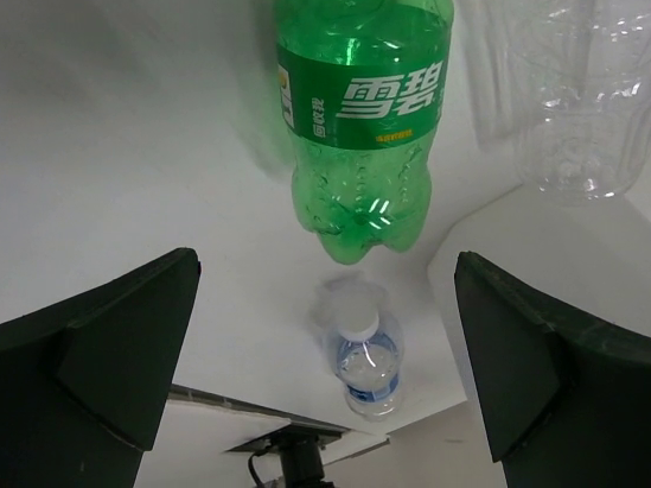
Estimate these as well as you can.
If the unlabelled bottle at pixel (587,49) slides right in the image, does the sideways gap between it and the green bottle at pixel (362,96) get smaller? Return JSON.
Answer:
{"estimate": "no"}
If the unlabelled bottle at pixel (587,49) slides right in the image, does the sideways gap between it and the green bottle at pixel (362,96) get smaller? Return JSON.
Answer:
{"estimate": "no"}
